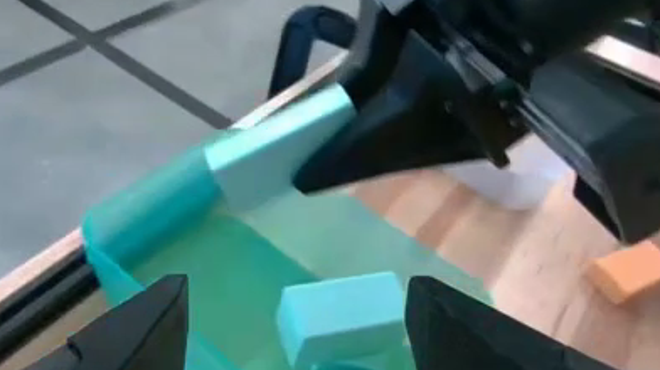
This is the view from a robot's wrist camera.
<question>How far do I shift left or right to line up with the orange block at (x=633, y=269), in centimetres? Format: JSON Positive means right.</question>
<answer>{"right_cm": 24.7}</answer>
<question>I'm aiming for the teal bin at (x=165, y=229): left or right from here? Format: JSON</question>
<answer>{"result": "left"}</answer>
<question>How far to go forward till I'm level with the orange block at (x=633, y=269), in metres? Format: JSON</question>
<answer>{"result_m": 0.238}</answer>
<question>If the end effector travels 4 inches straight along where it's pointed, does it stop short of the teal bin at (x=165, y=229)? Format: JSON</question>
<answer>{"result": true}</answer>
